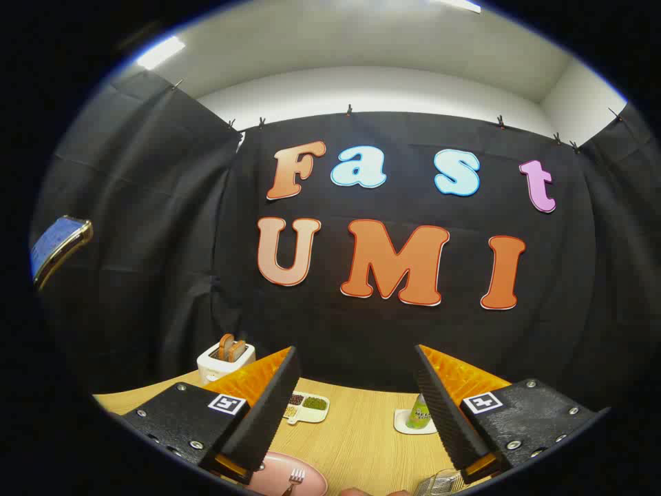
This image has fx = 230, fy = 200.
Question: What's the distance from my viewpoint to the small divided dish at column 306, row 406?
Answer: It's about 0.515 meters away.

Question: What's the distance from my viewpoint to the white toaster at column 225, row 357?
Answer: It's about 0.523 meters away.

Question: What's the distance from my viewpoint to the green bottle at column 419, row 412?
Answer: It's about 0.376 meters away.

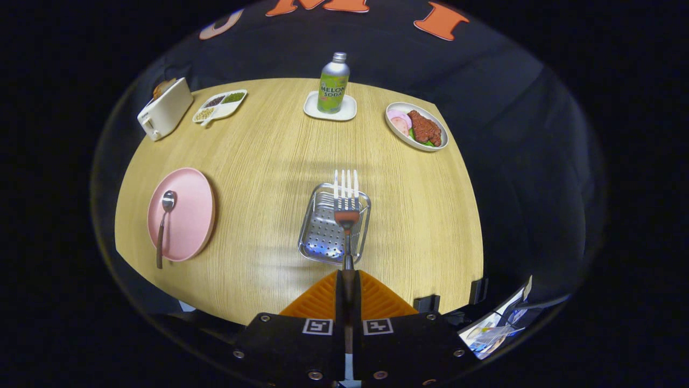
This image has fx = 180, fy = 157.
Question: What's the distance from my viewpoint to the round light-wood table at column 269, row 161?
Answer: It's about 0.327 meters away.

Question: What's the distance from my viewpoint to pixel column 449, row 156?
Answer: It's about 0.432 meters away.

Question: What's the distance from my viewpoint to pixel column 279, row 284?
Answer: It's about 0.249 meters away.

